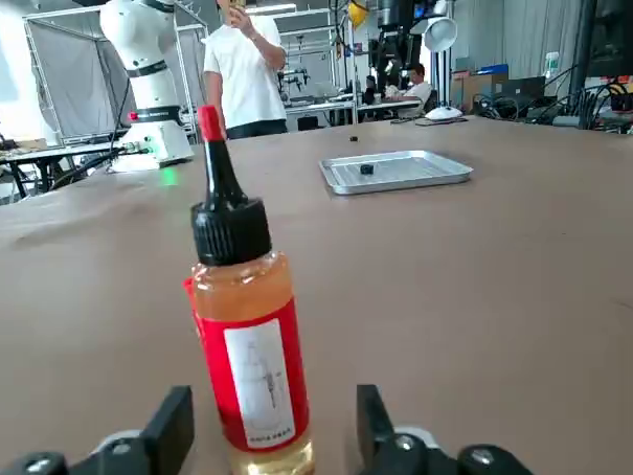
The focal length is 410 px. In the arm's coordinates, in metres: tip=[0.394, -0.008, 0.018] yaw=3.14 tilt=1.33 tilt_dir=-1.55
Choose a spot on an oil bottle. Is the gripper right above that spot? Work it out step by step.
Oil bottle: at (247, 365)
Where the gripper would land: (284, 441)
Offset right in the image ≈ -0.003 m
Offset up in the image ≈ -0.026 m (measured in the arm's xy plane; from this camera angle, the point appears above the landing spot)
Image right, in the arm's axes = (cos(yaw), sin(yaw)) = (cos(3.14), sin(3.14)) = (-1.000, 0.002)
Image up, in the arm's axes = (-sin(yaw), cos(yaw)) = (-0.002, -1.000)
Move = offset right · image right + offset up · image up = -0.003 · (-1.000, 0.002) + (-0.026) · (-0.002, -1.000) = (0.003, 0.026) m
Target = tip + move = (0.394, -0.008) + (0.003, 0.026) = (0.397, 0.018) m
Distance to move = √(0.003² + 0.026²) = 0.026 m
Lined up (within 0.02 m)? 0.026 ≥ 0.02, so no
